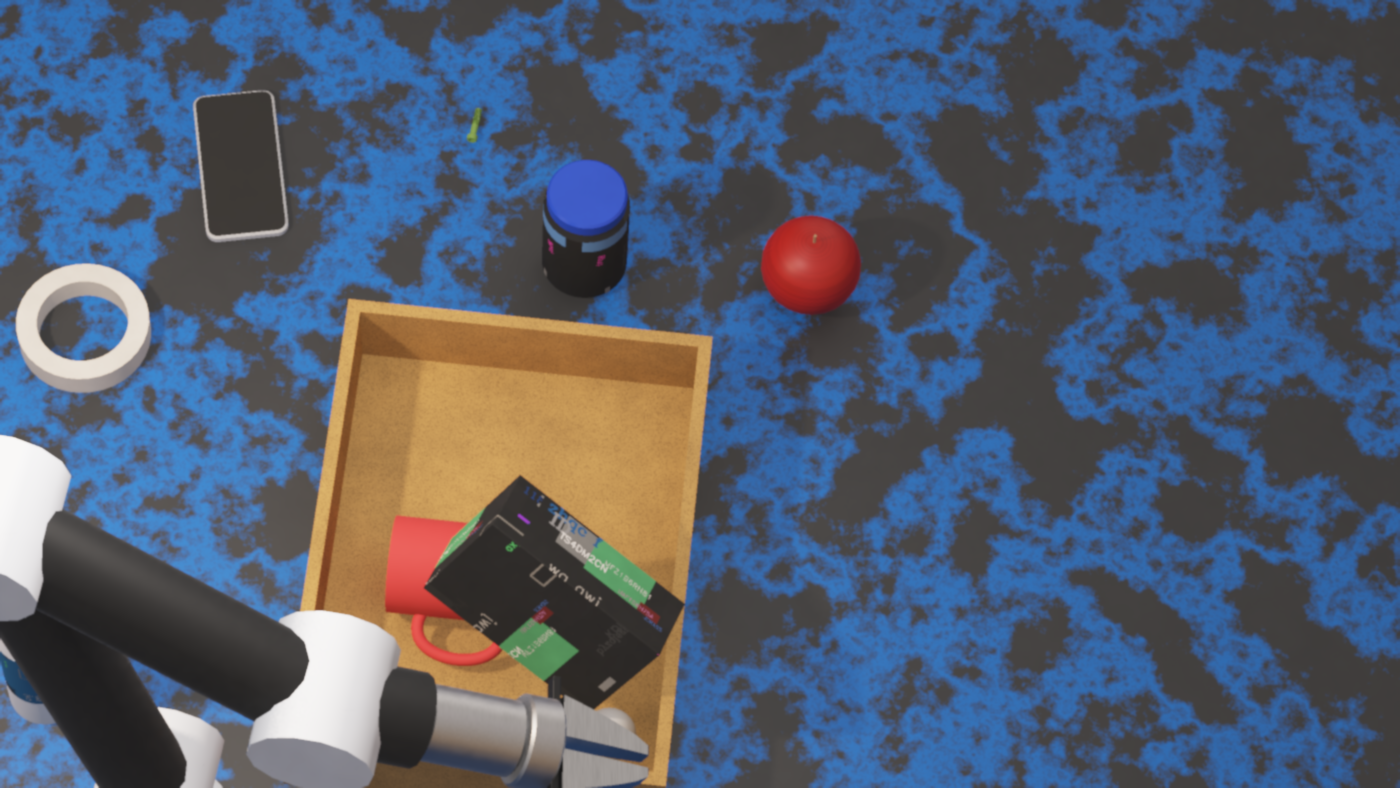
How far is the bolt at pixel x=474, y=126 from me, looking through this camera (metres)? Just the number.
3.45
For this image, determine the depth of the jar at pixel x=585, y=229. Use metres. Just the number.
3.28
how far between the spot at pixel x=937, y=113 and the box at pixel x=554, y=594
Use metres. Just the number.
0.66
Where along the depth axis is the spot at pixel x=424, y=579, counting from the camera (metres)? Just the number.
3.17
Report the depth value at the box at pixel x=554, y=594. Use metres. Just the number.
3.07
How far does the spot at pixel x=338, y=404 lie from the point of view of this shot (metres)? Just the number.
3.24
